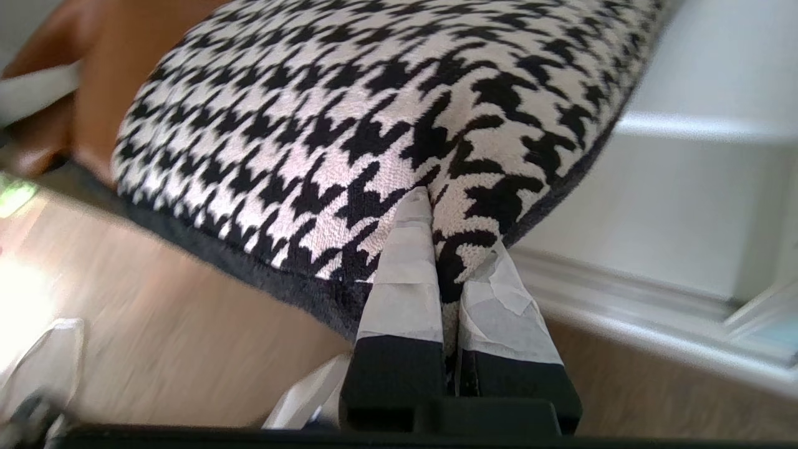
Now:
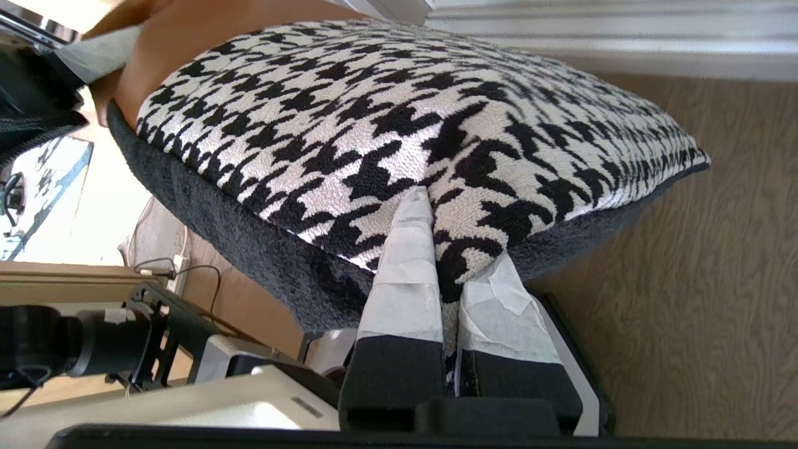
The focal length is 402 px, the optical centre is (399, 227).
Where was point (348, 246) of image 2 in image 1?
moved
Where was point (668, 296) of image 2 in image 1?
out of view
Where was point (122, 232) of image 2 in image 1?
[10, 353]
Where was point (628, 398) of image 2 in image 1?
out of view
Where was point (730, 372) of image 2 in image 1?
out of view
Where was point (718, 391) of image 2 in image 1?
out of view
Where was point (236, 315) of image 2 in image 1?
out of view
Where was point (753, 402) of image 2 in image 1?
out of view
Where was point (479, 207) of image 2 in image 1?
moved
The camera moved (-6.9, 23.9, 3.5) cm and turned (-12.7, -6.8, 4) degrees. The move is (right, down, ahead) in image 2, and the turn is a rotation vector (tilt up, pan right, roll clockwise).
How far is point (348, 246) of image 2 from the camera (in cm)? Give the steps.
In image 1: it moved, so can't triangulate
Estimated depth ≈ 16.9 cm
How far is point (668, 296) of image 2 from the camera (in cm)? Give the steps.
In image 1: out of view, so can't triangulate
Estimated depth ≈ 64.9 cm
